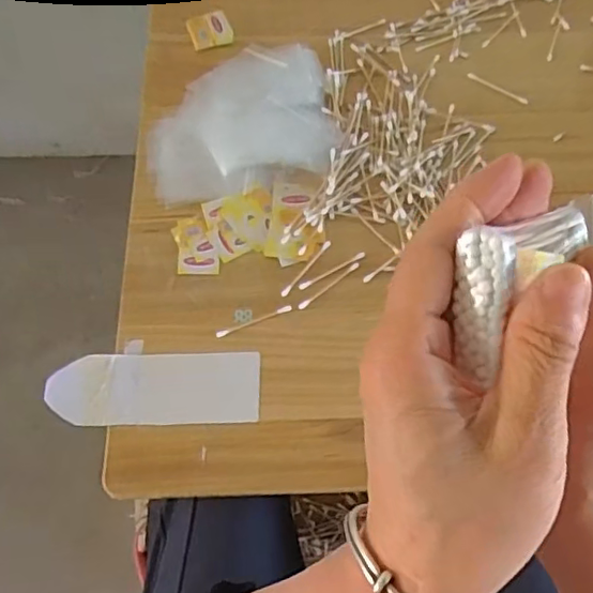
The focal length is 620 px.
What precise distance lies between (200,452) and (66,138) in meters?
0.905

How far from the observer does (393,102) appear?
676 mm

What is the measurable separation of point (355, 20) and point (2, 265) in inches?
32.96

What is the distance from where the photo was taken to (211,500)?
53.3cm

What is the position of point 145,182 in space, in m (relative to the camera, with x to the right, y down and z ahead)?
(-0.156, -0.117, 0.644)

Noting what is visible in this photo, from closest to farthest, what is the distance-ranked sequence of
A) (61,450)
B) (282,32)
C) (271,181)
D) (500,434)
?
(500,434), (271,181), (282,32), (61,450)

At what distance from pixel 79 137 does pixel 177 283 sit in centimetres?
75.8

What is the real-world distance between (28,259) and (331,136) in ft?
2.609

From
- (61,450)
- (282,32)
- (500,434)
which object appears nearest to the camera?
(500,434)

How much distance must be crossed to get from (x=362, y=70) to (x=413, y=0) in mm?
125

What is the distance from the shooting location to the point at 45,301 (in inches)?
46.46

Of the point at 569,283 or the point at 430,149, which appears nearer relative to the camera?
the point at 569,283

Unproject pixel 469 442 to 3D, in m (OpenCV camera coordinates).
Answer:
(0.051, 0.043, 0.182)

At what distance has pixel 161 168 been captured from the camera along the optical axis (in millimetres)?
647

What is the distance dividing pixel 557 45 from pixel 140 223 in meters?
0.506

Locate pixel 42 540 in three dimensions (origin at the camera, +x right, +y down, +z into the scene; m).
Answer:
(-0.404, 0.387, 0.992)

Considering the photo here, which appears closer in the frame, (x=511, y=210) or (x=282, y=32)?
(x=511, y=210)

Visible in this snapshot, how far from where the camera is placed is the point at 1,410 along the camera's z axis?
106.5cm

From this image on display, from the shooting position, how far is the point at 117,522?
1016 millimetres

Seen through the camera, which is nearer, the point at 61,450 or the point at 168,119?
the point at 168,119

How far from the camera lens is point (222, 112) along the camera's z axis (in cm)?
66.3

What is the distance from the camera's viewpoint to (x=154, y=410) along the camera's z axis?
21.23 inches

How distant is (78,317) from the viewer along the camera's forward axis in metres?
1.163
